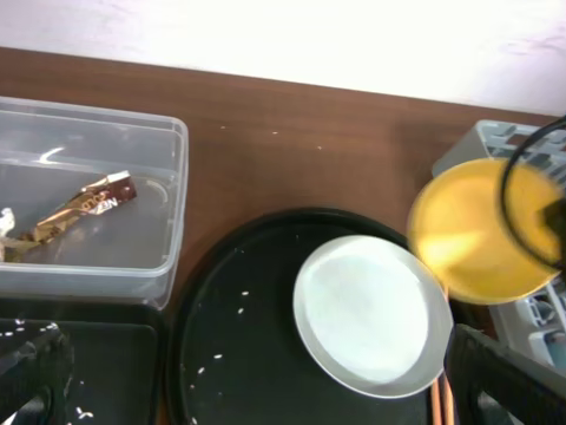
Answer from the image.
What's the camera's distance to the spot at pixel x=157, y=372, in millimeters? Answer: Roughly 368mm.
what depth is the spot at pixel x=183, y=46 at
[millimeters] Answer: Roughly 581mm.
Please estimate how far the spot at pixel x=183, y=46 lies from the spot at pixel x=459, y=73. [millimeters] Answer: Roughly 465mm.
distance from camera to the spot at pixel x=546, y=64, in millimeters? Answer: Roughly 667mm.
